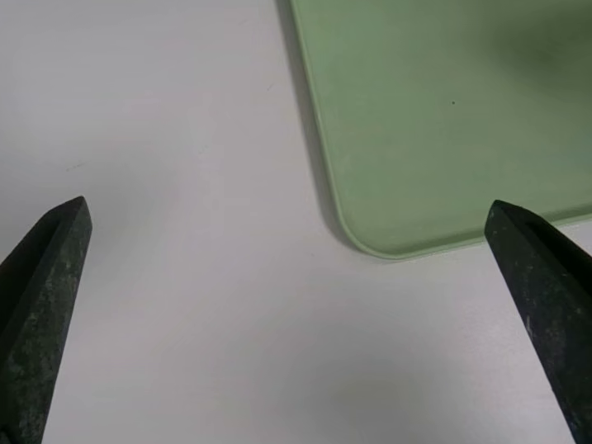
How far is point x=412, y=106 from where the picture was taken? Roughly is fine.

I'd estimate 0.34 meters.

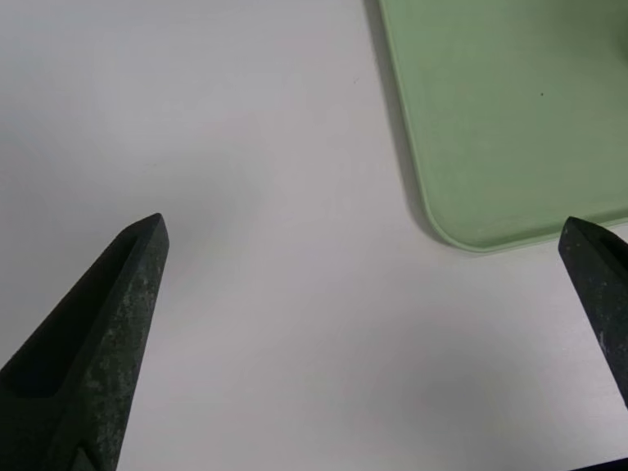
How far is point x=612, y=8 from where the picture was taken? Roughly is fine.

I'd estimate 0.32 meters.

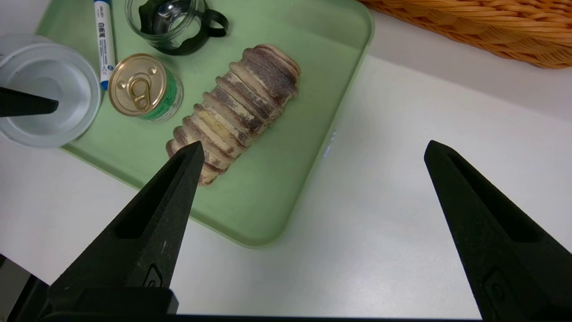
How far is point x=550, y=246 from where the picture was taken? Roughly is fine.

I'd estimate 0.07 meters.

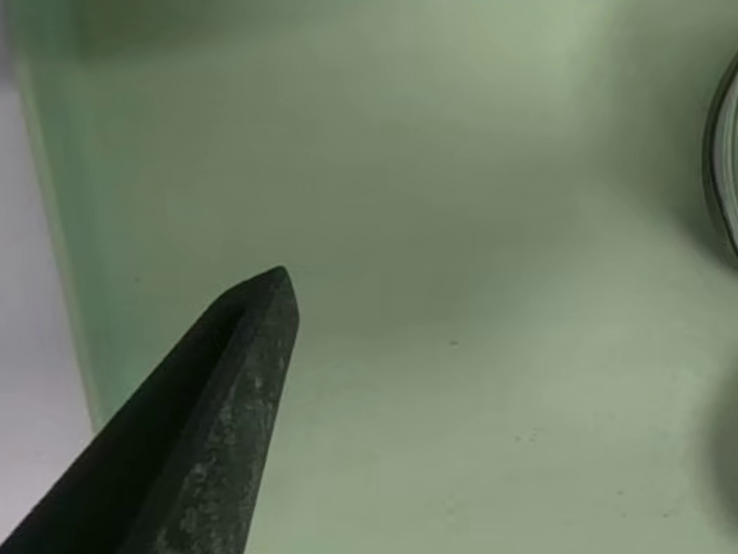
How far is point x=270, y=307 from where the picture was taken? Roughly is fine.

I'd estimate 0.12 meters.

